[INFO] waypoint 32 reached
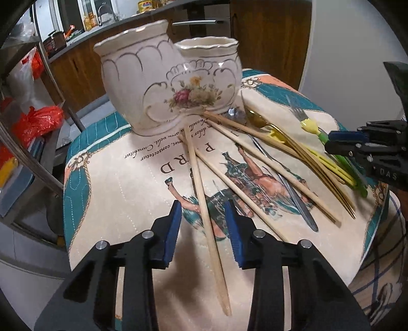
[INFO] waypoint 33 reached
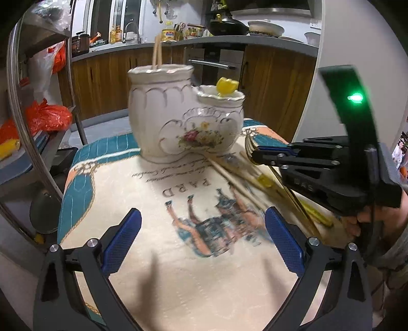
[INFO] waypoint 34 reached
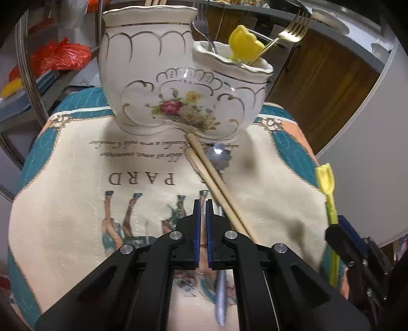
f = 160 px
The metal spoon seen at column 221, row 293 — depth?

Around 9.3 cm

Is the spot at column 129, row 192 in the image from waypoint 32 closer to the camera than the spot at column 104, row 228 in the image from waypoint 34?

Nope

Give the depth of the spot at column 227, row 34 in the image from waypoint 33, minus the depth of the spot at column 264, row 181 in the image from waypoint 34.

72.4 cm

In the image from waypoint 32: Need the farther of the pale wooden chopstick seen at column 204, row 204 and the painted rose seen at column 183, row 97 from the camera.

The painted rose

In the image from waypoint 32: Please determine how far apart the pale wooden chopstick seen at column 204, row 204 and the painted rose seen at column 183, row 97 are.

Around 11.9 cm

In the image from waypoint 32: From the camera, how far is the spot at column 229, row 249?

Around 11.0 cm

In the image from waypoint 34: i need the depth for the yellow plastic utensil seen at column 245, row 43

Around 7.6 cm

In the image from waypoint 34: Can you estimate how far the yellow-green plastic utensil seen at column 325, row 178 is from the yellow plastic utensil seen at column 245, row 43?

Around 11.8 cm

